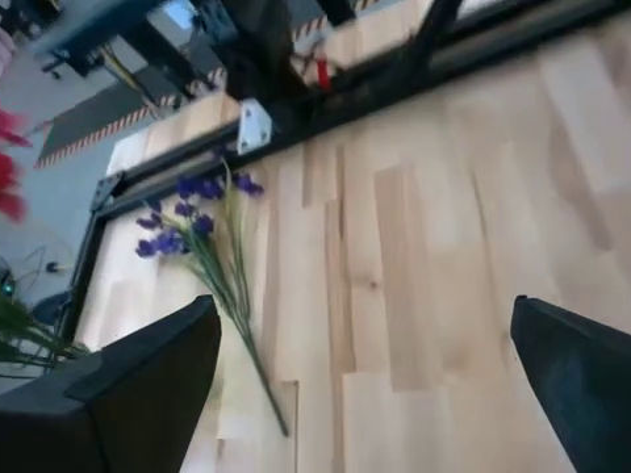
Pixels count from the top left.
**Work out how far the surface at [300, 159] is from the surface at [105, 142]. In millimeters, please.**
2681

**Work out how far the surface at [283, 435] is from the surface at [25, 111]. In millimeters, please.**
4541

**Work out how far the surface at [446, 199] is from the surface at [481, 196]. In millimeters, please.**
31

**Looking at this photo, what's the depth of the surface at [481, 196]? In millimeters, please.**
364

**Of the surface at [105, 142] and the surface at [283, 435], which one is farther from the camera?**
surface at [105, 142]

